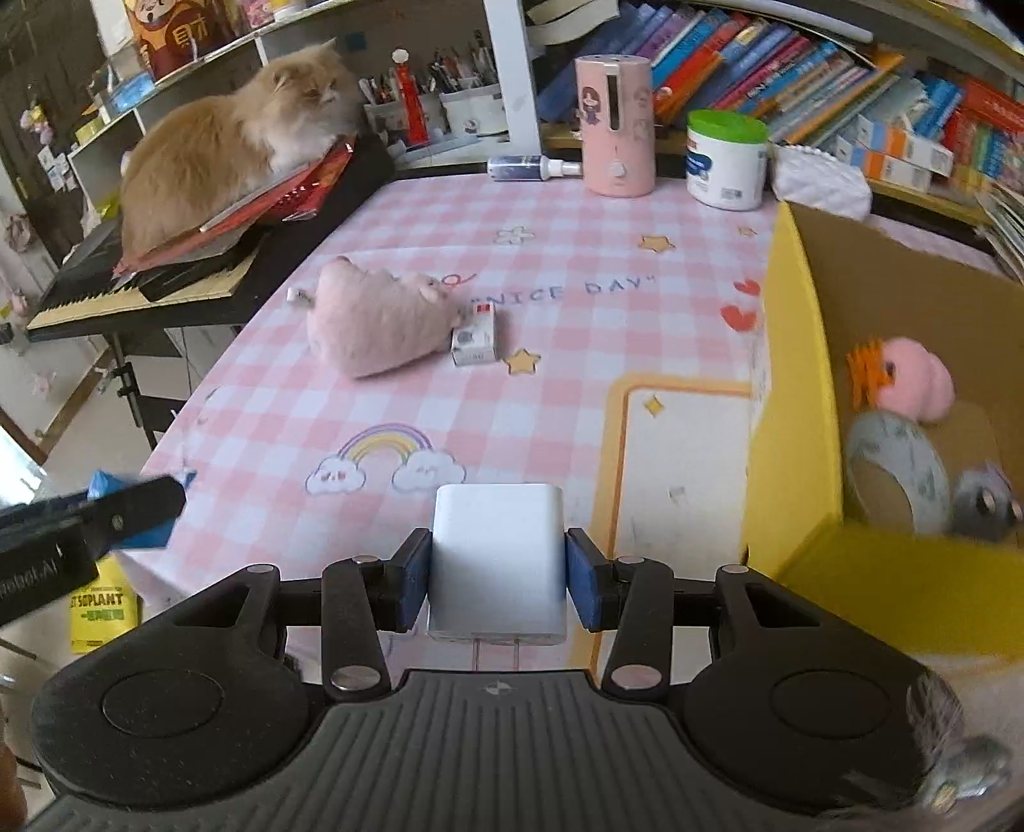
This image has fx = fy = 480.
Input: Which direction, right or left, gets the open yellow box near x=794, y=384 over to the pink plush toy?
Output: Left
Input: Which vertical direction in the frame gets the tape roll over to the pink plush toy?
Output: Up
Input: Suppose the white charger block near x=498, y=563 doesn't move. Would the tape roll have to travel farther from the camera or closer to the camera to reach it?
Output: Closer
